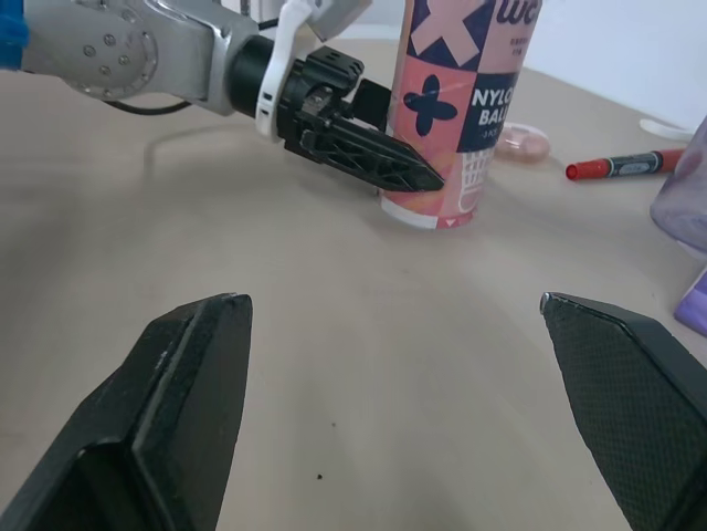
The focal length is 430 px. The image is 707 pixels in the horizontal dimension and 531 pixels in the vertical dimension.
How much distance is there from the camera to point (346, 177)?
1.024 feet

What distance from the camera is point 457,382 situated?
0.18m

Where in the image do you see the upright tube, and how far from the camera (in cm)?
[464,110], 22.8 cm

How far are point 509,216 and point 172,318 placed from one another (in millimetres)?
263

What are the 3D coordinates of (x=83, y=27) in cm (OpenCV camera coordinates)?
(-14.0, -12.3, 22.1)

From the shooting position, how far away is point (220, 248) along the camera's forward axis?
232 millimetres

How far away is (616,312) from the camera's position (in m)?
0.08

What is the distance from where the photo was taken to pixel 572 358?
90 mm

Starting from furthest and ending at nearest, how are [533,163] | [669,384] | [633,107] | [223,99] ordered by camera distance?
1. [633,107]
2. [533,163]
3. [223,99]
4. [669,384]

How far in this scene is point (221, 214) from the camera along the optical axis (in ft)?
0.84

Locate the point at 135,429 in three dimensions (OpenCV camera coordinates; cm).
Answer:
(-2.8, 2.1, 5.5)

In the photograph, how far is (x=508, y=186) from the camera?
33.3 centimetres

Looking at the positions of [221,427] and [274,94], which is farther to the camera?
[274,94]

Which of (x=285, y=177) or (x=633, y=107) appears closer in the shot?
(x=285, y=177)

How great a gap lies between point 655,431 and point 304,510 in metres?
0.10

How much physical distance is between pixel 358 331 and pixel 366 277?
0.130ft

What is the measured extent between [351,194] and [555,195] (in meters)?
0.16

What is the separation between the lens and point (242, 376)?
0.09 meters
